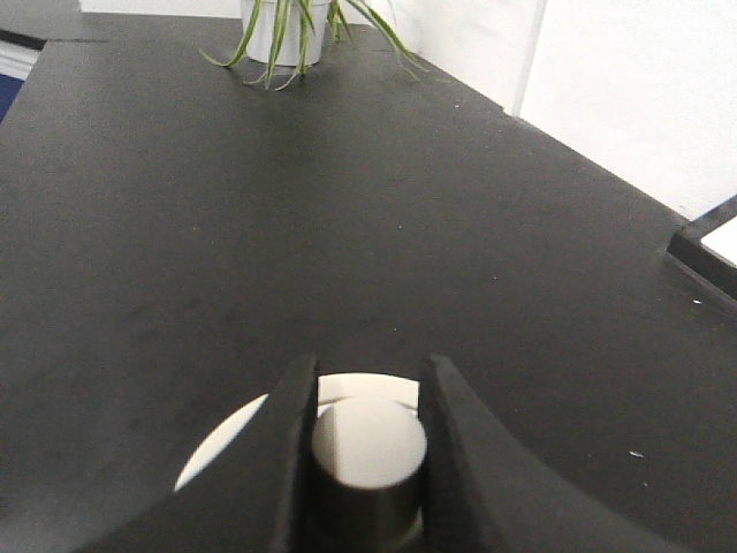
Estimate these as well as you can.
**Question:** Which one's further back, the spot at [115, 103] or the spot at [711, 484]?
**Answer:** The spot at [115, 103]

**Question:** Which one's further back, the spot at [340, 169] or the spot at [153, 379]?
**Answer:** The spot at [340, 169]

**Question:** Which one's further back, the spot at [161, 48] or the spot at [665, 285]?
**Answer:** The spot at [161, 48]

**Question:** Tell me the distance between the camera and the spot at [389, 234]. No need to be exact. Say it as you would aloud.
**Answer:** Five hundred forty-eight millimetres

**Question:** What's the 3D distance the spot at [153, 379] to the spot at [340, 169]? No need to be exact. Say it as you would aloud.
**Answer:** Three hundred seventy-five millimetres

